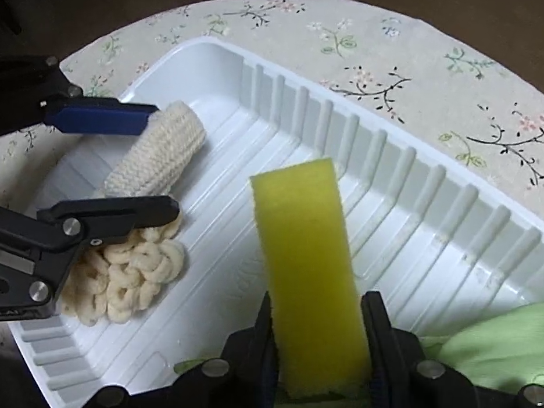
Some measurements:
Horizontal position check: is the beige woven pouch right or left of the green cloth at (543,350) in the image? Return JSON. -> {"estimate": "left"}
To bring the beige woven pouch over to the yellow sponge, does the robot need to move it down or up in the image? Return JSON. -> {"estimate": "down"}
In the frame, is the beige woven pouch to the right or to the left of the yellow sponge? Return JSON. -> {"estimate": "left"}
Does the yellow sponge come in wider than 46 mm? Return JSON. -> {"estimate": false}
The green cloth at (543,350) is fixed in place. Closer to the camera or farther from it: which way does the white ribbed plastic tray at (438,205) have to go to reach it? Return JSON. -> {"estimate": "closer"}
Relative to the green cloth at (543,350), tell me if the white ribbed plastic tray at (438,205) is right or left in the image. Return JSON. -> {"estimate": "left"}
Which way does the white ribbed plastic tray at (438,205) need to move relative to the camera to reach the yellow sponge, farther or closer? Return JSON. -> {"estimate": "closer"}
